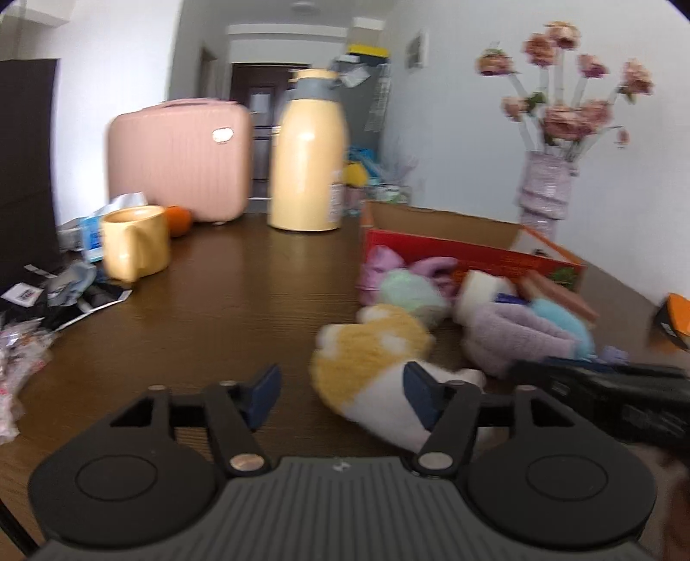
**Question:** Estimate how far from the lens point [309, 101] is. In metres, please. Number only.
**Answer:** 0.498

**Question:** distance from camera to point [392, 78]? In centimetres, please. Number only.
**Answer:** 248.4

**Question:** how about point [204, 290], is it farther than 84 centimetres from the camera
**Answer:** No

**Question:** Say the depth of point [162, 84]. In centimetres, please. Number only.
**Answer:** 193.8

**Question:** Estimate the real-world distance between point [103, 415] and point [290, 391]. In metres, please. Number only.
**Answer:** 0.138

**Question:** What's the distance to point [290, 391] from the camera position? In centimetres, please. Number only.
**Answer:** 21.9

